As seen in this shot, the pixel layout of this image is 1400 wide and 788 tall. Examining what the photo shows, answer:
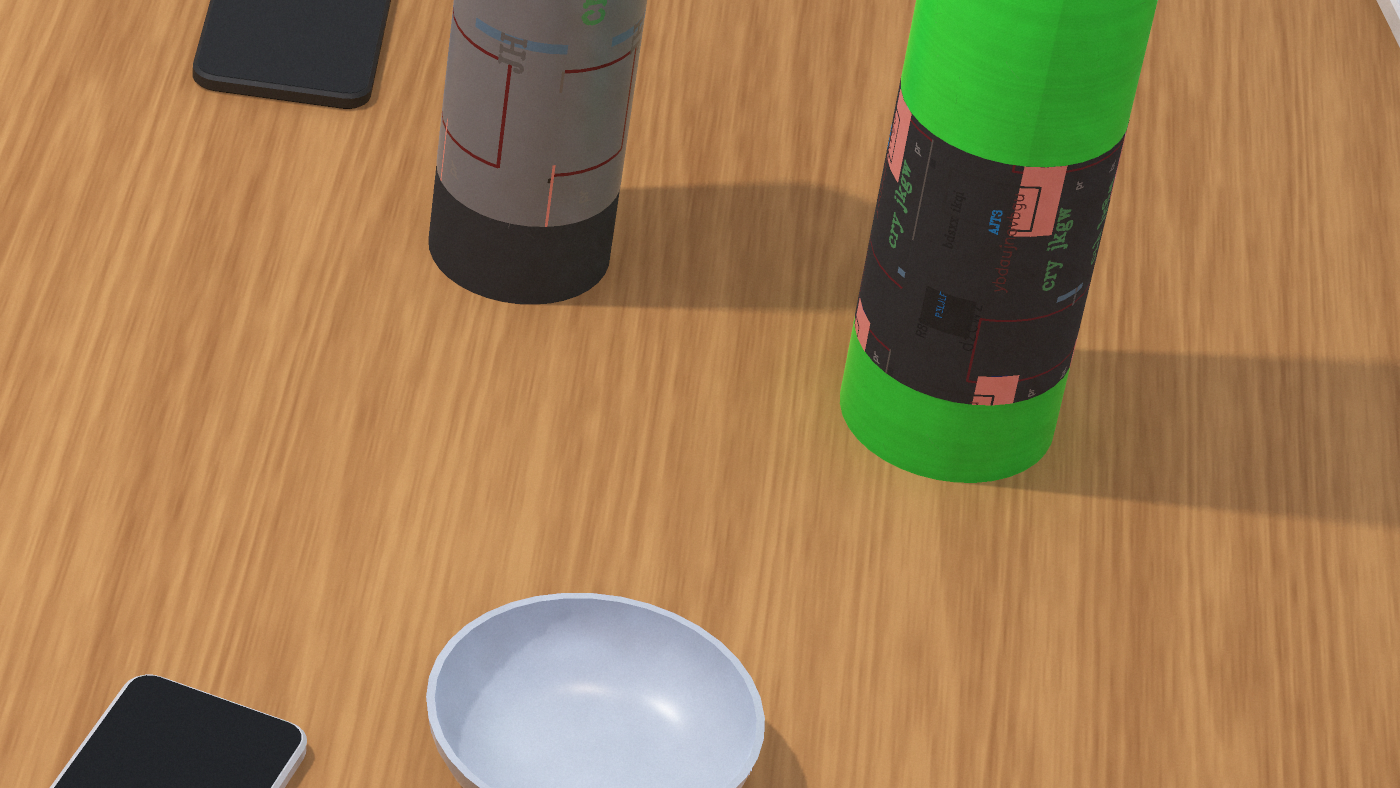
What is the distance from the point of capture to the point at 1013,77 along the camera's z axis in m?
1.46

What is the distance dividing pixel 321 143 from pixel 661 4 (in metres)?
0.20

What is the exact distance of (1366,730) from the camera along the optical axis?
1.50 metres

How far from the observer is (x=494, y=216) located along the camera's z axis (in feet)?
5.28

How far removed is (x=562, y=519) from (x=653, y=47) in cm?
33.0

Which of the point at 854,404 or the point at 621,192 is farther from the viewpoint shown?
the point at 621,192

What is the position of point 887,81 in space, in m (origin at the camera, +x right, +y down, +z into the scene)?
(0.084, -0.140, 1.795)

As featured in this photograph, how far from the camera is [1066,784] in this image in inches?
57.35

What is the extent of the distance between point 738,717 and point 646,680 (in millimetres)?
43

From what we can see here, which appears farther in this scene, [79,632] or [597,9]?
[597,9]

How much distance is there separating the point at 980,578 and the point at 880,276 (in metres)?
0.12

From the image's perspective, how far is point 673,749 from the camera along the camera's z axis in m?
1.44

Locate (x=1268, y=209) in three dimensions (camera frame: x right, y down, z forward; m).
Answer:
(0.250, -0.081, 1.756)

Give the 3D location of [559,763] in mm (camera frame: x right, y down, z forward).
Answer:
(-50, 132, 1426)

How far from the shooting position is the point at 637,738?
144.1 centimetres

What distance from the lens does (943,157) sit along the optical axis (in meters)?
1.50

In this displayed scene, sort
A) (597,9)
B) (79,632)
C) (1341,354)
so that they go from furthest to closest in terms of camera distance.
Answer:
1. (1341,354)
2. (597,9)
3. (79,632)

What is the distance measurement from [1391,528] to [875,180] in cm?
28.4

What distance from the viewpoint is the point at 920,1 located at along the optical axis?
1.49 meters

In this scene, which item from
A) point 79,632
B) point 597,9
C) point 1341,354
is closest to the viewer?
point 79,632

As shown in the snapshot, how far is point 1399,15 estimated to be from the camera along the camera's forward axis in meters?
1.87

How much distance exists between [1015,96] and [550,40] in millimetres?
196
